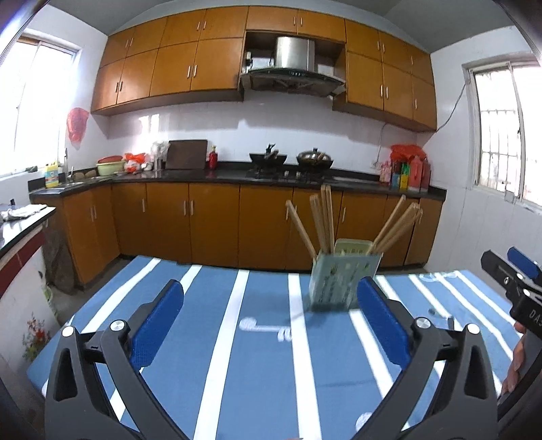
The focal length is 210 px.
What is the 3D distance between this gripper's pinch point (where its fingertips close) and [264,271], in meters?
1.61

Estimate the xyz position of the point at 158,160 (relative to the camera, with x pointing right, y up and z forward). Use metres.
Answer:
(-1.120, 0.593, 1.821)

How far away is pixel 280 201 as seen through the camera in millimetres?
1512

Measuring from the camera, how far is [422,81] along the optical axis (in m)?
1.39

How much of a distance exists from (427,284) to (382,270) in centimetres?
141.4

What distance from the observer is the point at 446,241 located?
1.50 m

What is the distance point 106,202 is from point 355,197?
6.681 ft

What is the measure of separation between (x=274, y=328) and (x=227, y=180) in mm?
1236

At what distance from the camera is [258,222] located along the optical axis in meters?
1.55

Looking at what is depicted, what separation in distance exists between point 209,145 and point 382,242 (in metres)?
1.92

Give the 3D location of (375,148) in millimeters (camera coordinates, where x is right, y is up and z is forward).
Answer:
(1138, 770, 1969)

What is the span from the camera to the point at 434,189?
1.68m

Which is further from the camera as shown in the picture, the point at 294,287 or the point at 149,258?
the point at 149,258

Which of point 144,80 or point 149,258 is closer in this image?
point 149,258

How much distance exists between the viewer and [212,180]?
1.45 metres

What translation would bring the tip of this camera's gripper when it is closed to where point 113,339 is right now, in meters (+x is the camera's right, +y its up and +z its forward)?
(-0.058, -0.010, -0.079)

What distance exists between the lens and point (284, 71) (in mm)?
1337

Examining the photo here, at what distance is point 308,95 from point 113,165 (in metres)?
2.09

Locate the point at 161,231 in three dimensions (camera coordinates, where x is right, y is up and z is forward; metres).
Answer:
(-0.892, -0.096, 1.543)

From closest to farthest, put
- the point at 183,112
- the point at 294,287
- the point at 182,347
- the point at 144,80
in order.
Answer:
the point at 182,347 → the point at 294,287 → the point at 144,80 → the point at 183,112

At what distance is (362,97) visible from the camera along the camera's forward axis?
148.3cm

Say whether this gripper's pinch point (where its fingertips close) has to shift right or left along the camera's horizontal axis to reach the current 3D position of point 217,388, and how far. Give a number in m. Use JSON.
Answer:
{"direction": "left", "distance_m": 0.076}

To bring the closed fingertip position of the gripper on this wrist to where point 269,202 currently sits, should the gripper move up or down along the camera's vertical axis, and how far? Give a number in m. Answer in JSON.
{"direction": "up", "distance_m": 0.160}

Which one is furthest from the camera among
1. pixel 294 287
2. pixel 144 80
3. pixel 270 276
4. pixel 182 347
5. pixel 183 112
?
pixel 183 112

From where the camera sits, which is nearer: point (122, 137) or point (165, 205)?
point (165, 205)

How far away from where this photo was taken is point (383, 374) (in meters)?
0.24

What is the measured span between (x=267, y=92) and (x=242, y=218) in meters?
1.28
